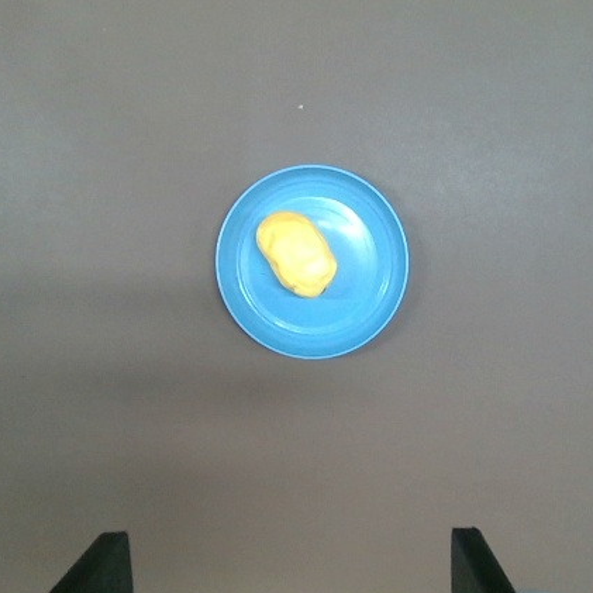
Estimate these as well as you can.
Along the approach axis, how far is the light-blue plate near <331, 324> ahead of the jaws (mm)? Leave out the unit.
420

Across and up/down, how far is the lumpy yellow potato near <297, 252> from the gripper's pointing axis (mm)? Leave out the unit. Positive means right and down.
-14, -101

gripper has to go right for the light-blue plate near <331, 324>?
Yes

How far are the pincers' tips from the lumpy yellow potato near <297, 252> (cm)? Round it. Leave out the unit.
38

